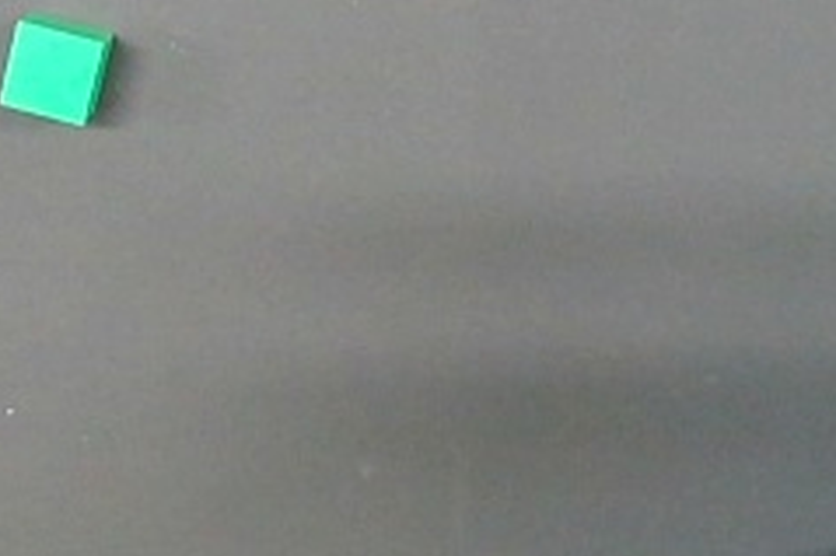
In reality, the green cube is forty-four millimetres wide.
